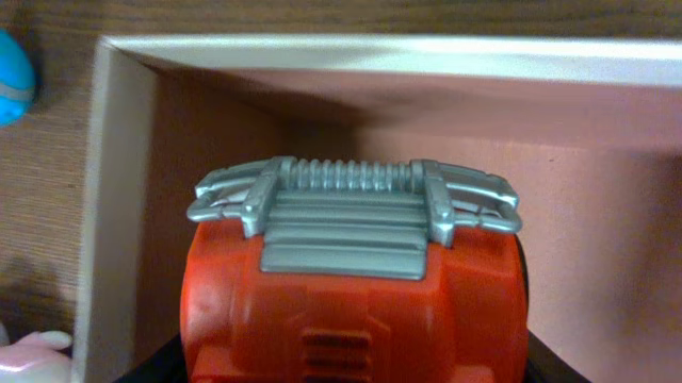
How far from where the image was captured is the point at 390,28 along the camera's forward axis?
0.146 m

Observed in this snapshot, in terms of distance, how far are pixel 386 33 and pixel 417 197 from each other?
0.342 ft

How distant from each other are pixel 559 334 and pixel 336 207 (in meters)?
0.120

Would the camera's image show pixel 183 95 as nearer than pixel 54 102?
Yes

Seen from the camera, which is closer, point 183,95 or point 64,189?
point 183,95

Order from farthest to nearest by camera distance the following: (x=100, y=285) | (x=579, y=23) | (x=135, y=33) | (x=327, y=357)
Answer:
(x=135, y=33)
(x=579, y=23)
(x=100, y=285)
(x=327, y=357)

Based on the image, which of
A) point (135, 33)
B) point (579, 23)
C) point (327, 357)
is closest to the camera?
point (327, 357)

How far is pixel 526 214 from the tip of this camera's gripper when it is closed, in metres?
0.087

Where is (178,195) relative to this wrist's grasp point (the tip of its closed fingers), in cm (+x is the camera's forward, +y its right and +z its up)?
(0.2, -4.4, 3.3)

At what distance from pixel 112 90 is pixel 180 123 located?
0.069 feet

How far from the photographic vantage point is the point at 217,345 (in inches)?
2.28

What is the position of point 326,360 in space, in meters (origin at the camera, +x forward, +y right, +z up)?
(0.056, -0.002, -0.028)

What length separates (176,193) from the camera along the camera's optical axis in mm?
96

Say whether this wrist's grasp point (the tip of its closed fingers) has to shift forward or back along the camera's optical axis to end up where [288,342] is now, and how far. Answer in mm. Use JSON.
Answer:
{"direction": "back", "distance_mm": 39}

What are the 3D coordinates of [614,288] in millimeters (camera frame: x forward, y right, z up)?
(126, 102, -36)

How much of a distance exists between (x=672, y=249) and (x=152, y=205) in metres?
0.170

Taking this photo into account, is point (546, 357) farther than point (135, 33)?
No

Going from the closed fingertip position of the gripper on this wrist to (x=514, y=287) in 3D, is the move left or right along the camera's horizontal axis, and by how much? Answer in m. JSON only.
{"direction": "right", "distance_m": 0.029}

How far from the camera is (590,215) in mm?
127

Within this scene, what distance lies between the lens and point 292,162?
7.2 centimetres

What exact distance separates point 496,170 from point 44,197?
241 millimetres

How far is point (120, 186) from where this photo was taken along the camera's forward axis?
8.0cm

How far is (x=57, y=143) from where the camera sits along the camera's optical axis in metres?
0.195

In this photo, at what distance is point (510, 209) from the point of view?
0.066 m

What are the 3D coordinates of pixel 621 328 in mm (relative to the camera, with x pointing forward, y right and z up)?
(125, 104, -51)

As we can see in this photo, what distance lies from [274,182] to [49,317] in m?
0.216

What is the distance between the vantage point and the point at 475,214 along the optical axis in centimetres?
6.6
